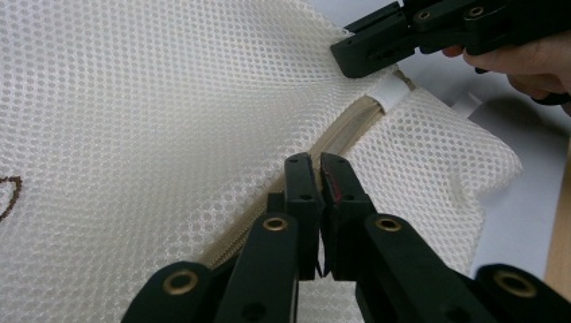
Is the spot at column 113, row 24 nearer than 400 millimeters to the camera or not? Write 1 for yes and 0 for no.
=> 1
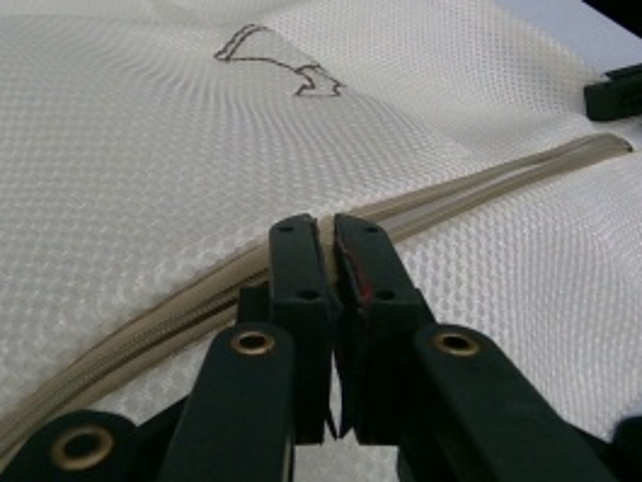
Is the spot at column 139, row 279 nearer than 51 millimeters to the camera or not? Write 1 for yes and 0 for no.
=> 0
